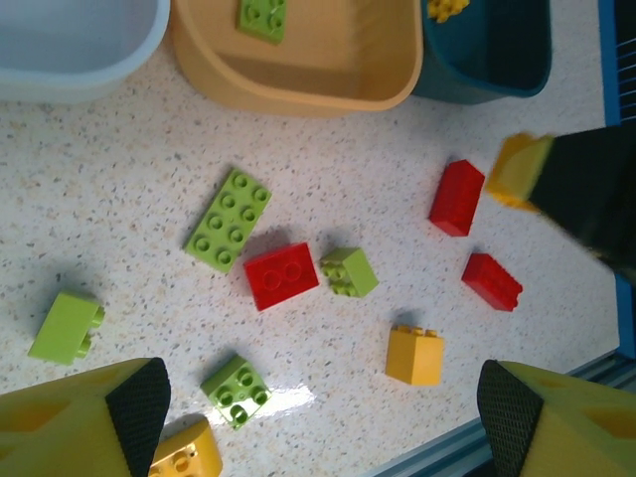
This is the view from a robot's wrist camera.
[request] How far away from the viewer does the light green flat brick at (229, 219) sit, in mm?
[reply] about 251 millimetres
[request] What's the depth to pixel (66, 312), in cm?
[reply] about 18.6 centimetres
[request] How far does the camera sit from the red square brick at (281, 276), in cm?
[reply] about 25.6 centimetres
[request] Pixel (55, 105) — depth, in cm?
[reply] about 21.3 centimetres
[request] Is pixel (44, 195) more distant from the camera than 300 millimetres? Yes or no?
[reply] no
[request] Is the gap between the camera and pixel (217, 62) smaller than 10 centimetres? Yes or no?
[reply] no
